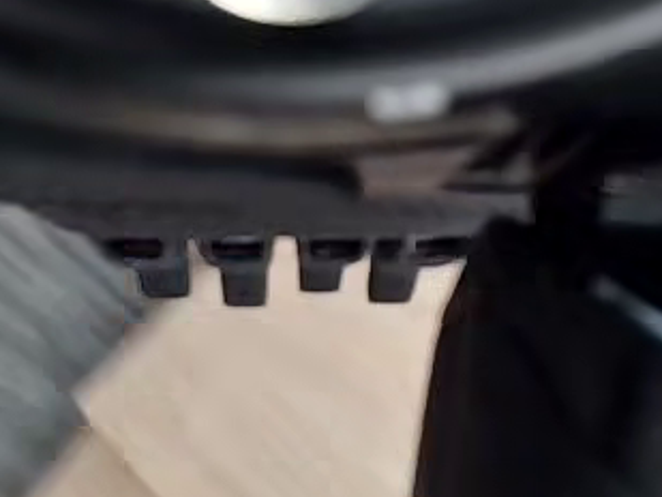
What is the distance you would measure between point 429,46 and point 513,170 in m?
0.015

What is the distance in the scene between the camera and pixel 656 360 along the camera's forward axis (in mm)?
50

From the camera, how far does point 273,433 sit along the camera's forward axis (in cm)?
58.4

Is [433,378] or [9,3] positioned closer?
[9,3]

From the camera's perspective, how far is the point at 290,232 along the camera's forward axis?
0.077 metres

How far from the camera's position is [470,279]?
66 mm

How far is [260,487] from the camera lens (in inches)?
21.53

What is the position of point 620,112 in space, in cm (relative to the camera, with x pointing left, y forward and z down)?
(-2.2, 5.3, -1.0)

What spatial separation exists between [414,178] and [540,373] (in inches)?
0.82

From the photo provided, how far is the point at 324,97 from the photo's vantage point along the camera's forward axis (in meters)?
0.051

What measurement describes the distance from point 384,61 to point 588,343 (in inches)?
1.09

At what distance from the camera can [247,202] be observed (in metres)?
0.066

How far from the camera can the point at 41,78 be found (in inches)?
1.89

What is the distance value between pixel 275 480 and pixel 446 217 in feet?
1.718

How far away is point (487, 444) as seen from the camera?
0.059 m

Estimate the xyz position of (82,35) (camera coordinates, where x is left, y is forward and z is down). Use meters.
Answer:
(0.018, 0.047, -0.015)

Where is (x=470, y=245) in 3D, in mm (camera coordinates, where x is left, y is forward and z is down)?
(-16, 75, 0)

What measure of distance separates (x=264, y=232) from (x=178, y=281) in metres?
0.043
